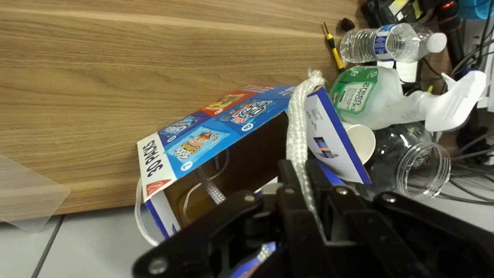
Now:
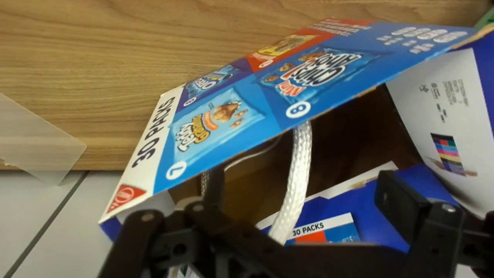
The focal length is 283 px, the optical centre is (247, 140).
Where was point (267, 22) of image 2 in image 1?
[211, 87]
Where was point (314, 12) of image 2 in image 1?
[241, 80]
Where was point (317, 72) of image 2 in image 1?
[252, 111]
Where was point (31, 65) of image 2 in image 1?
[29, 127]
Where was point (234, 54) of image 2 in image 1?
[190, 109]
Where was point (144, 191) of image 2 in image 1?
[170, 179]
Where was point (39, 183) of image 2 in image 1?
[18, 232]
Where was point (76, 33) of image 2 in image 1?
[71, 100]
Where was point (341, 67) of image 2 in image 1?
[264, 107]
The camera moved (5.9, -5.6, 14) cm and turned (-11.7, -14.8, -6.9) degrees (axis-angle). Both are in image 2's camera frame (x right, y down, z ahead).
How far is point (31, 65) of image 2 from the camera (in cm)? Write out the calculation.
Match in image 1: (29, 127)
Lens distortion: small
Without the rotation = (29, 127) rotated by (11.7, 14.8, 6.9) degrees = (128, 54)
Parallax in x = 128 - 31 = 97 px
Pixels from centre = 128 - 247 = -119 px
Depth = (focal length · move right - pixels from centre · move ahead) / parallax = (283 · 5.9 - (-119) · 14) / 97 = (1669.7 - (-1666)) / 97 = 3335.7 / 97 = 34.4 cm
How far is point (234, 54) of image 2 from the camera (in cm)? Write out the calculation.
Match in image 1: (190, 109)
Lens distortion: small
Without the rotation = (190, 109) rotated by (11.7, 14.8, 6.9) degrees = (271, 47)
Parallax in x = 271 - 234 = 37 px
Pixels from centre = 271 - 247 = 24 px
Depth = (focal length · move right - pixels from centre · move ahead) / parallax = (283 · 5.9 - 24 · 14) / 37 = (1669.7 - 336) / 37 = 1333.7 / 37 = 36.0 cm
